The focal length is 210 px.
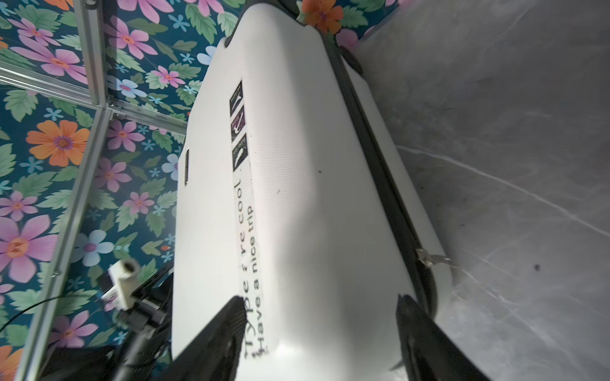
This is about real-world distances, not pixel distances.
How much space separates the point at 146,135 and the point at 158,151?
5.8cm

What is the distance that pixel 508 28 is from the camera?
0.777ft

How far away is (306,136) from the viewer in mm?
149

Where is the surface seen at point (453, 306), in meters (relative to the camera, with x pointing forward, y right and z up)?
(0.233, 0.147, -0.126)

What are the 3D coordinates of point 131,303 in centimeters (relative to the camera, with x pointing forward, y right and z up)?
(32.2, -28.4, -16.9)

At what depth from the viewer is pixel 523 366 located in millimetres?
187

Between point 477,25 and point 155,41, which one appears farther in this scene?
point 155,41

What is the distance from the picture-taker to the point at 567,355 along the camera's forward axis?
0.559ft

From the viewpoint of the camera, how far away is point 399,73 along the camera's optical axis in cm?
33.4

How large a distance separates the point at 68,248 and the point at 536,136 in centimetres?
91.7

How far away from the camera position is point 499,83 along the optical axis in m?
0.23

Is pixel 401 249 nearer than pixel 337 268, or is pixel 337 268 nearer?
pixel 337 268

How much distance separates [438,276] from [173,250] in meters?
0.79

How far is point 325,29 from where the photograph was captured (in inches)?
16.54

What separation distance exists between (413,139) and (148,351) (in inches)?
18.67

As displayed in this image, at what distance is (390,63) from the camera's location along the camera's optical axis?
351 mm
